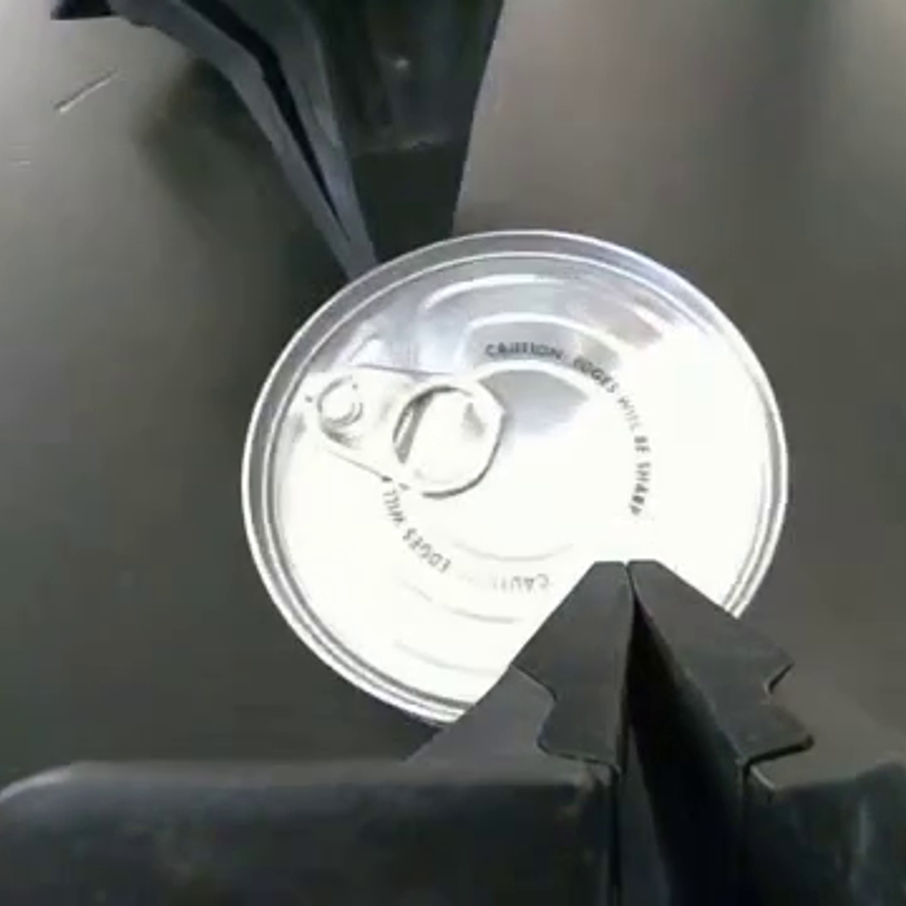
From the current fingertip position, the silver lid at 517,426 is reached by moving 0.7 inches to the left, 0.6 inches up and 1.1 inches forward.
